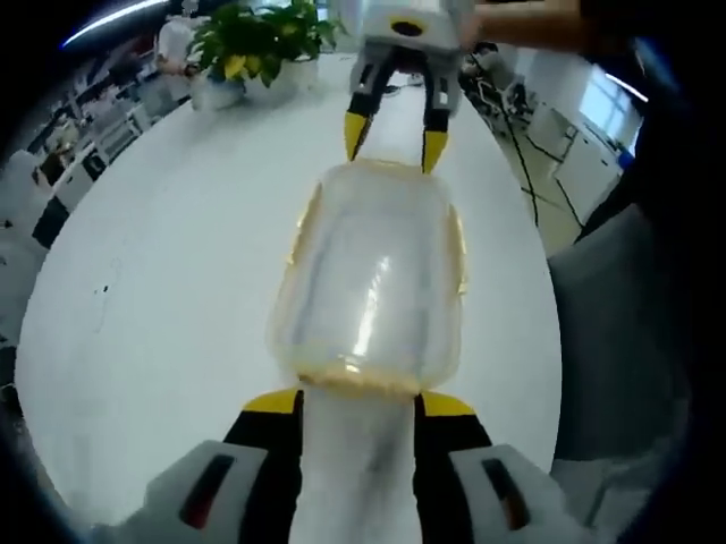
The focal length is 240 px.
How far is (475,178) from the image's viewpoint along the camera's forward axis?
32.3 cm

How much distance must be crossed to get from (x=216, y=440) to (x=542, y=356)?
1.048 feet

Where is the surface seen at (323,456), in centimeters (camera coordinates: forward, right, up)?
(14.3, -2.7, -13.2)

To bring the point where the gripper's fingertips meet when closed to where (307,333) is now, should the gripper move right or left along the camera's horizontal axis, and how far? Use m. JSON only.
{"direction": "left", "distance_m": 0.040}

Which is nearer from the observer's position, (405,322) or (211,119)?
(405,322)

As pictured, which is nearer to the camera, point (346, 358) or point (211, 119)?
point (346, 358)

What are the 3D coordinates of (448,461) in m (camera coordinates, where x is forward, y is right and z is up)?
(0.051, 0.026, -0.053)

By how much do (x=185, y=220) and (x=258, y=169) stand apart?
129 mm

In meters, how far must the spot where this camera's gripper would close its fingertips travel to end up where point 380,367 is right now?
0.047

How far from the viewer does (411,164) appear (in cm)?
32.1

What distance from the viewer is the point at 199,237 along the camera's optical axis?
0.238 m

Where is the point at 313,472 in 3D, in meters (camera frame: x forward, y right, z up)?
(0.135, -0.035, -0.144)

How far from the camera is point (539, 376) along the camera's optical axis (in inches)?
7.01

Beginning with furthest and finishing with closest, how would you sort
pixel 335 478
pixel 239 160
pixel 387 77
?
pixel 239 160
pixel 387 77
pixel 335 478

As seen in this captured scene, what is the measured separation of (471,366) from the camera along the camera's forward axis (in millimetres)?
185

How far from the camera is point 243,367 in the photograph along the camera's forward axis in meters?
0.173

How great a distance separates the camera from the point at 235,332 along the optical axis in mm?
188

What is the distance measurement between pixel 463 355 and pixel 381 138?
355 mm

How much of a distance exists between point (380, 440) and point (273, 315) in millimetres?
136

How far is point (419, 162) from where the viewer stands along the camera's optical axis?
1.073 feet

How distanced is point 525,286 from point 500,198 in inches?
5.95

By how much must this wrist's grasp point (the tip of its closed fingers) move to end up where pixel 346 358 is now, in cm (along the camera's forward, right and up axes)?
(4.4, -0.7, -0.7)

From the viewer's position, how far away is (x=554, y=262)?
0.248 meters

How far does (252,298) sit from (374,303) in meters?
0.112

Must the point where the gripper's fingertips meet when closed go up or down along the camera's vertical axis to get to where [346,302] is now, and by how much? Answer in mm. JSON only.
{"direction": "up", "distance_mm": 32}

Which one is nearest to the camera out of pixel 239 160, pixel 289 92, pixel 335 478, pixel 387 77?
pixel 335 478

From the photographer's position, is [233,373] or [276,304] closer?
[233,373]
